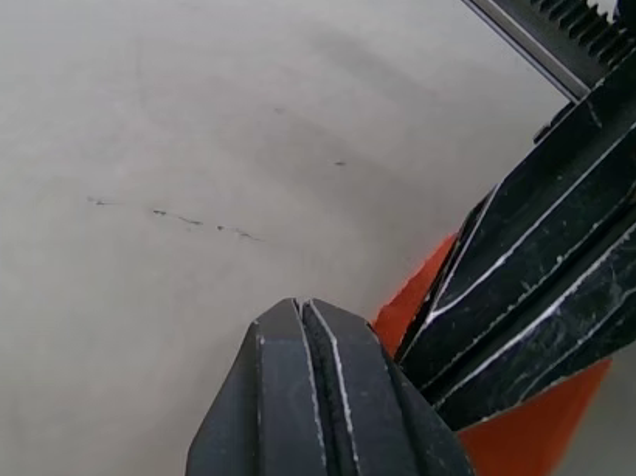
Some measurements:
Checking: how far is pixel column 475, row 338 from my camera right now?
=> 0.090 meters.
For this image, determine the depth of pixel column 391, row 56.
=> 0.168 meters.
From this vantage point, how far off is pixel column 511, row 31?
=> 0.127 meters.
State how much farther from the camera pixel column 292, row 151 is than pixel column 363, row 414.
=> 0.072 meters.
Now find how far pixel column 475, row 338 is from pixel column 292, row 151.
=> 0.064 meters.
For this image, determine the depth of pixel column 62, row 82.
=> 0.134 meters.
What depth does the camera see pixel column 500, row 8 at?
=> 0.127 meters.
